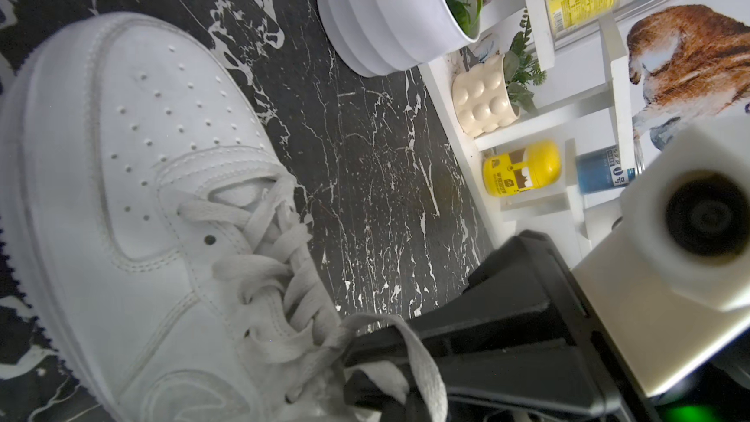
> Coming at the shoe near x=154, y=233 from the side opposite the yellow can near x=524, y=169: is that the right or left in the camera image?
left
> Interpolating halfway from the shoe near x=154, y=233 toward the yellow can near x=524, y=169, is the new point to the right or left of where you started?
right
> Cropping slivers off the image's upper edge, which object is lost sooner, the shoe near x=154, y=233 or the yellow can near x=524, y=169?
the yellow can
